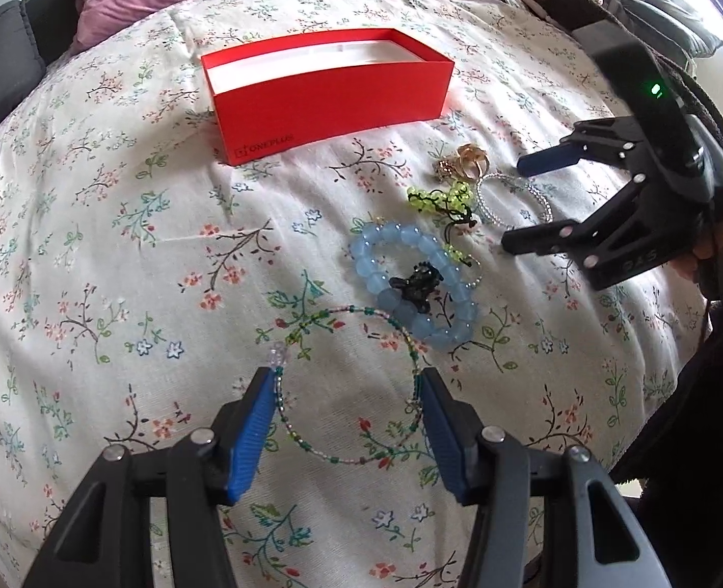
Judging by depth only, is the spot at pixel column 587, row 232 nearer to the viewer than the spot at pixel column 135, row 186?
A. Yes
B. No
A.
Please compute the straight-line distance between the spot at pixel column 125, row 109 and the spot at pixel column 442, row 89.
A. 29.9 centimeters
B. 16.3 centimeters
C. 8.9 centimeters
A.
How far from the camera would you say the spot at pixel column 125, row 109 is?
A. 20.4 centimeters
B. 11.2 centimeters
C. 3.4 centimeters
D. 6.2 centimeters
A.
What is the depth value of the spot at pixel column 278, row 248?
A. 16.2 centimeters
B. 8.7 centimeters
A.
i need the depth for the spot at pixel column 442, row 89
A. 20.5 centimeters
B. 49.5 centimeters
C. 31.8 centimeters
D. 13.2 centimeters
A.
